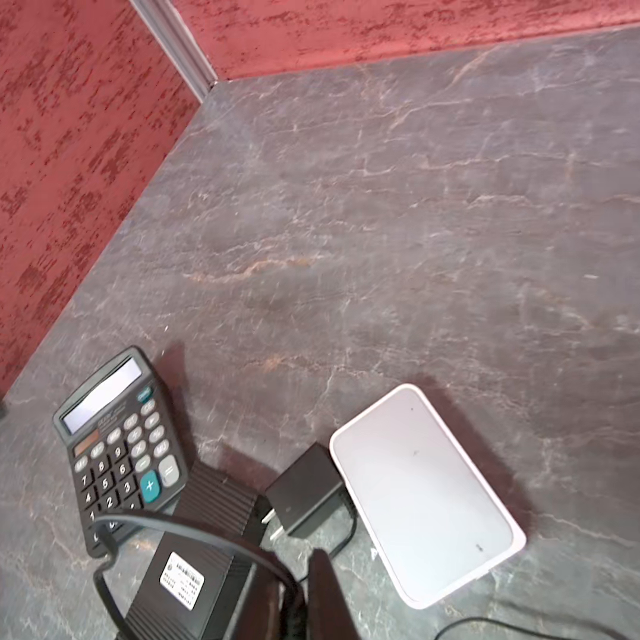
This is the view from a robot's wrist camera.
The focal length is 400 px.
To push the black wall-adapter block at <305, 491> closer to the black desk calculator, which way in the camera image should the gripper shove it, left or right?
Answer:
Left.
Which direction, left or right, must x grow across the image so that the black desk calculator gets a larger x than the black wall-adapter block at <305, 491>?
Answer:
Left.
